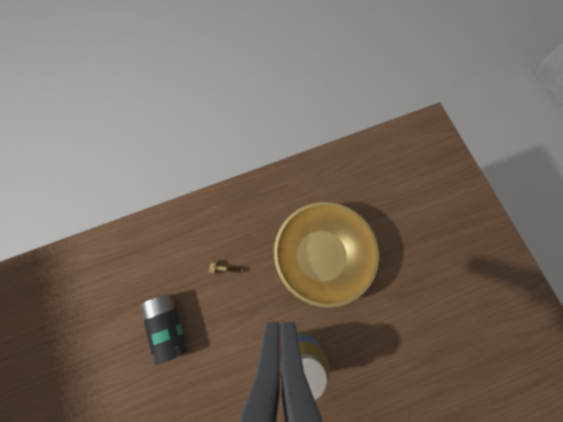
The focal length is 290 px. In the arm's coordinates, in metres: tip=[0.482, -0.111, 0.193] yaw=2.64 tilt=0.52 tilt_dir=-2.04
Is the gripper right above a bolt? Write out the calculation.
Bolt: pixel (222, 268)
Going straight down, the gripper lands at: (283, 304)
Offset right in the picture ≈ -0.066 m
Offset up in the picture ≈ 0.040 m
Picture right, in the arm's axes = (cos(yaw), sin(yaw)) = (cos(2.64), sin(2.64)) = (-0.877, 0.481)
Picture up, in the arm's axes = (-sin(yaw), cos(yaw)) = (-0.481, -0.877)
Move = offset right * picture right + offset up * picture up = -0.066 * (-0.877, 0.481) + 0.040 * (-0.481, -0.877) = (0.039, -0.067) m
Target = tip + move = (0.482, -0.111) + (0.039, -0.067) = (0.521, -0.178) m
Distance to move = sqrt(0.039^2 + (-0.067)^2) = 0.078 m
Lined up (within 0.02 m)? 0.078 >= 0.02, so no
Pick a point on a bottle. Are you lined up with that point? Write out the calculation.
Bottle: pixel (312, 364)
Going straight down, the gripper lands at: (283, 304)
Offset right in the picture ≈ 0.024 m
Offset up in the picture ≈ -0.038 m
Picture right, in the arm's axes = (cos(yaw), sin(yaw)) = (cos(2.64), sin(2.64)) = (-0.877, 0.481)
Picture up, in the arm's axes = (-sin(yaw), cos(yaw)) = (-0.481, -0.877)
Move = offset right * picture right + offset up * picture up = 0.024 * (-0.877, 0.481) + (-0.038) * (-0.481, -0.877) = (-0.003, 0.045) m
Target = tip + move = (0.482, -0.111) + (-0.003, 0.045) = (0.479, -0.066) m
Distance to move = sqrt((-0.003)^2 + 0.045^2) = 0.045 m
Lined up (within 0.02 m)? 0.045 >= 0.02, so no
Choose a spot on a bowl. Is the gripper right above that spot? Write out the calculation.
Bowl: pixel (326, 254)
Going straight down, the gripper lands at: (283, 304)
Offset right in the picture ≈ 0.049 m
Offset up in the picture ≈ 0.056 m
Picture right, in the arm's axes = (cos(yaw), sin(yaw)) = (cos(2.64), sin(2.64)) = (-0.877, 0.481)
Picture up, in the arm's axes = (-sin(yaw), cos(yaw)) = (-0.481, -0.877)
Move = offset right * picture right + offset up * picture up = 0.049 * (-0.877, 0.481) + 0.056 * (-0.481, -0.877) = (-0.070, -0.026) m
Target = tip + move = (0.482, -0.111) + (-0.070, -0.026) = (0.412, -0.137) m
Distance to move = sqrt((-0.070)^2 + (-0.026)^2) = 0.075 m
Lined up (within 0.02 m)? 0.075 >= 0.02, so no
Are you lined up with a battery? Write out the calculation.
Battery: pixel (163, 329)
Going straight down, the gripper lands at: (283, 304)
Offset right in the picture ≈ -0.118 m
Offset up in the picture ≈ -0.020 m
Picture right, in the arm's axes = (cos(yaw), sin(yaw)) = (cos(2.64), sin(2.64)) = (-0.877, 0.481)
Picture up, in the arm's axes = (-sin(yaw), cos(yaw)) = (-0.481, -0.877)
Move = offset right * picture right + offset up * picture up = -0.118 * (-0.877, 0.481) + (-0.020) * (-0.481, -0.877) = (0.113, -0.039) m
Target = tip + move = (0.482, -0.111) + (0.113, -0.039) = (0.595, -0.150) m
Distance to move = sqrt(0.113^2 + (-0.039)^2) = 0.120 m
Lined up (within 0.02 m)? 0.120 >= 0.02, so no
